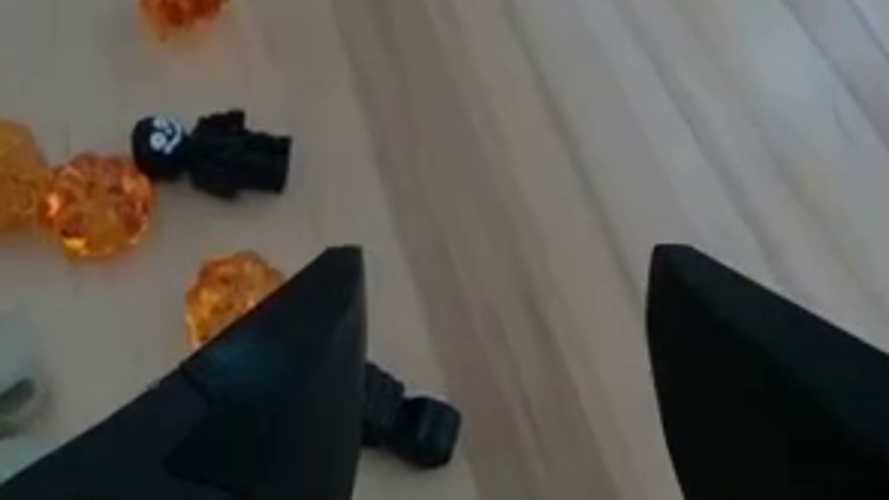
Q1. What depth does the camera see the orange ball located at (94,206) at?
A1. 20 cm

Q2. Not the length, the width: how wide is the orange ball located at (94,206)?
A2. 2 cm

